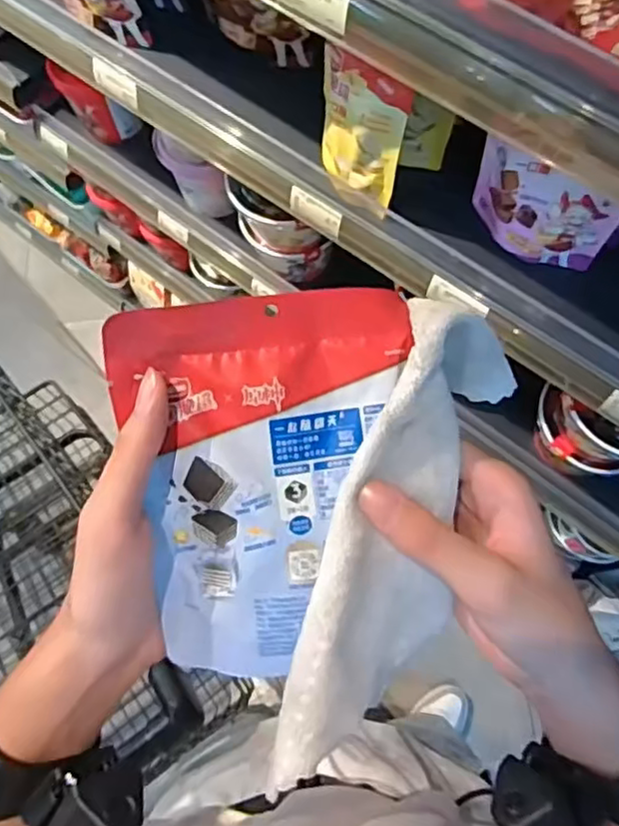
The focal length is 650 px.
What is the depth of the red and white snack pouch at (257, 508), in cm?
30.0
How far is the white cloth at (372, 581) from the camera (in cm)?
30.7
